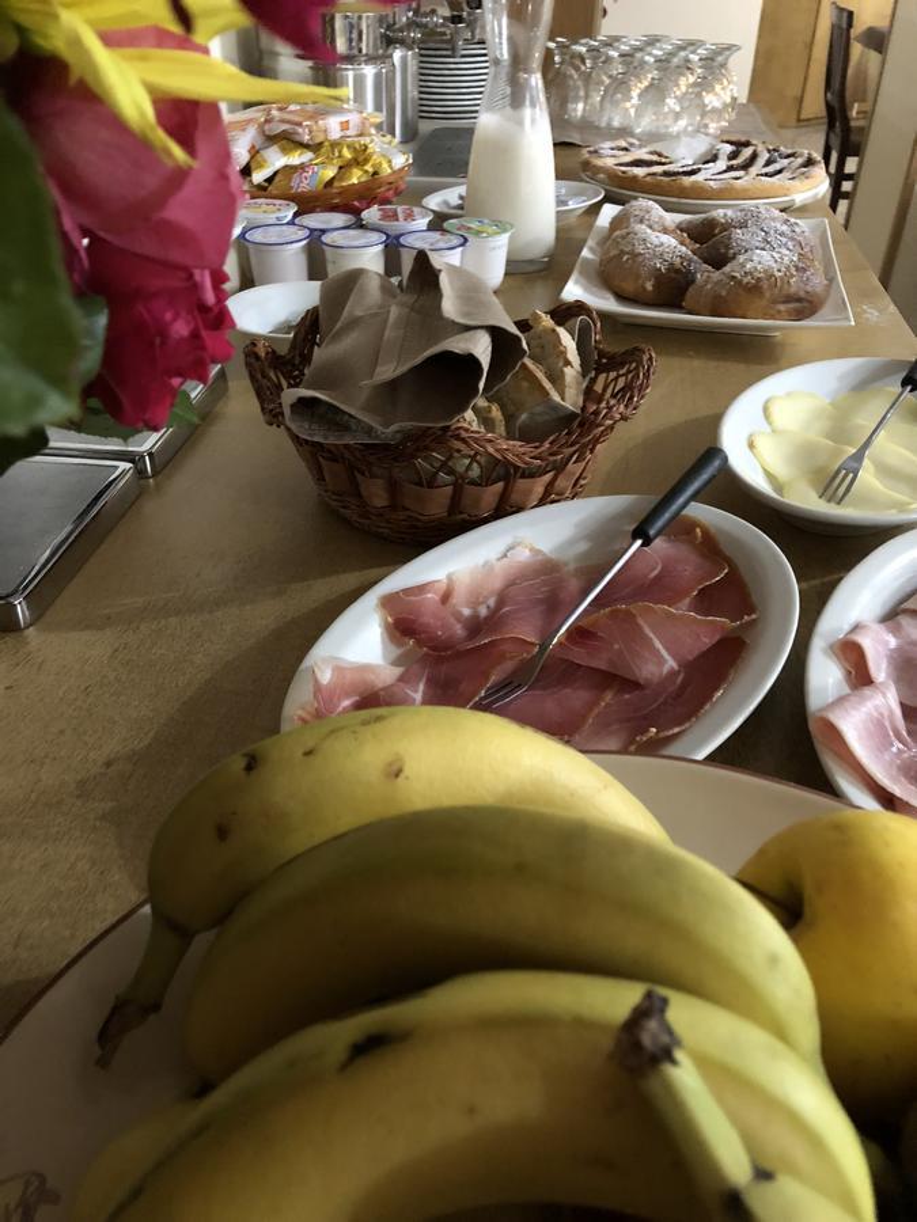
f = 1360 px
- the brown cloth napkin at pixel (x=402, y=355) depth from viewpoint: 31.6 in.
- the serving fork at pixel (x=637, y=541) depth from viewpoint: 30.8 in.
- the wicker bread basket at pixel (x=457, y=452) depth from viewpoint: 30.3 in.
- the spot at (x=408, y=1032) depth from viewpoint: 15.2 in.
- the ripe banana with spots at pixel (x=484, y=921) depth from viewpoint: 15.9 in.
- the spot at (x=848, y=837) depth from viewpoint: 18.6 in.
